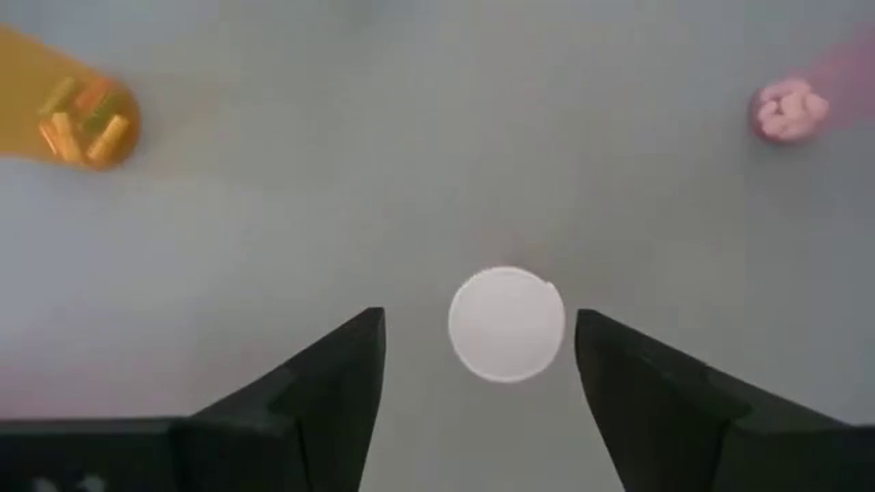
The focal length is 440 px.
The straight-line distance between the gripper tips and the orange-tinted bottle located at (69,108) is 16.3 cm.
